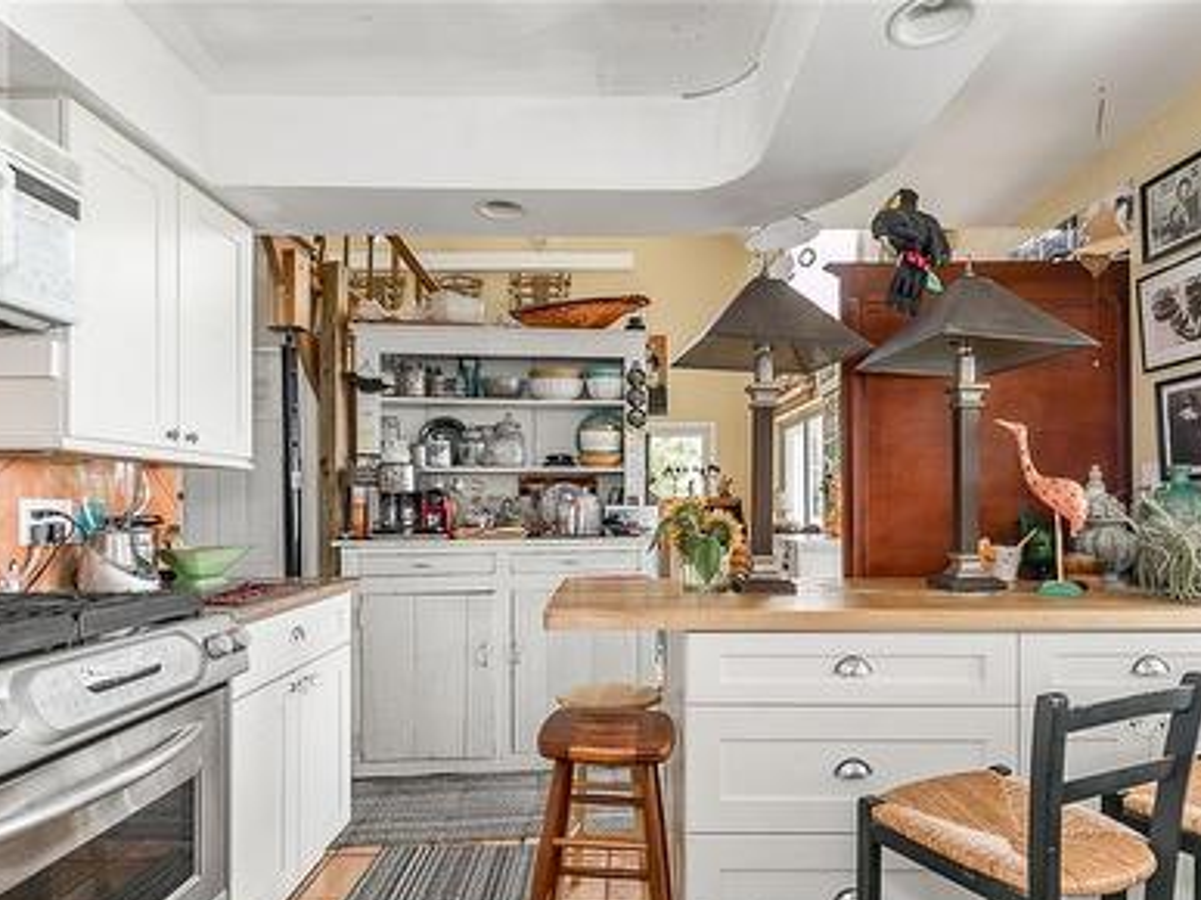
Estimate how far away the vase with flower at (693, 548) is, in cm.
240.2
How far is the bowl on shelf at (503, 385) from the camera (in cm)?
450.4
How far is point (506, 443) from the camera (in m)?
4.52
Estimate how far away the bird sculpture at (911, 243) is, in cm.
264.5
